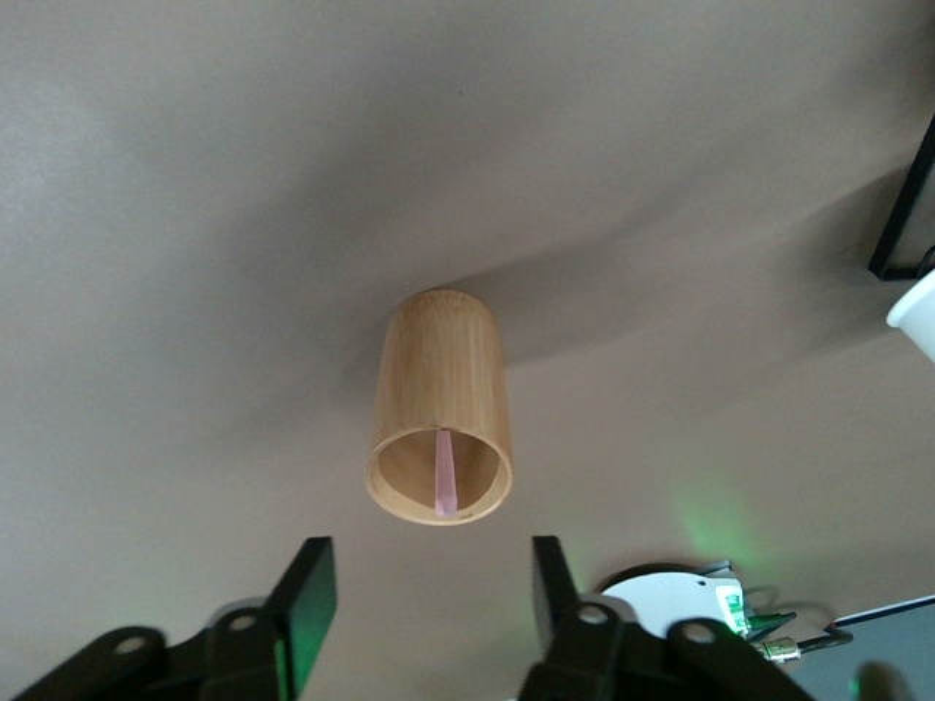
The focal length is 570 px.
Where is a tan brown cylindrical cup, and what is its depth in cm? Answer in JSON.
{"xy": [440, 383], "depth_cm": 30.4}
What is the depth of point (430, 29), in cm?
28.1
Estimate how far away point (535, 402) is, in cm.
44.4
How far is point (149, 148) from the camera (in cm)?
31.4
